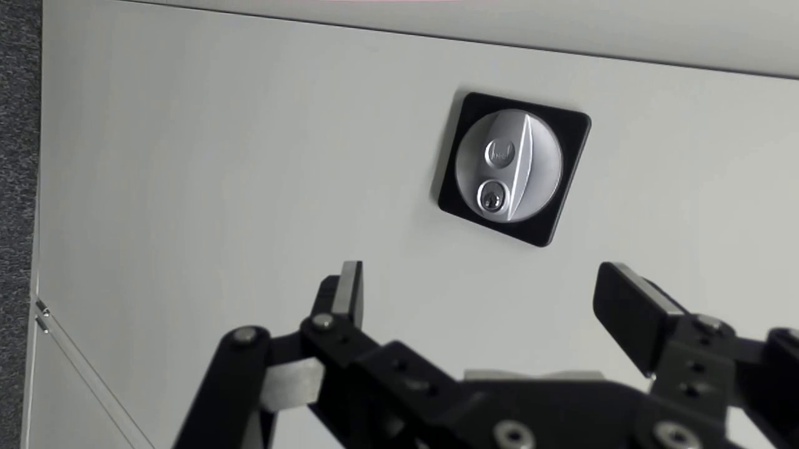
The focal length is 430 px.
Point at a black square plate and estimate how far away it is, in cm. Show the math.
Location: (565, 135)
Opposite edges: (487, 227), (530, 102)
Span in pixels = sqrt((530 - 487)^2 + (227 - 102)^2) = 132 px
Physical span: about 9.1 cm
Depth = focal length * physical span / span in pixels = 430 * 9.1 / 132 = 29.6 cm
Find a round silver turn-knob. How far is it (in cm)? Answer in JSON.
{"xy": [508, 165], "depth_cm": 28.7}
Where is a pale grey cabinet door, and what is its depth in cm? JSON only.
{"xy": [249, 156], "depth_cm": 46.4}
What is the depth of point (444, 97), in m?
0.329
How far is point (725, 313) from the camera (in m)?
0.239
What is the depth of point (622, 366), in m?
0.269
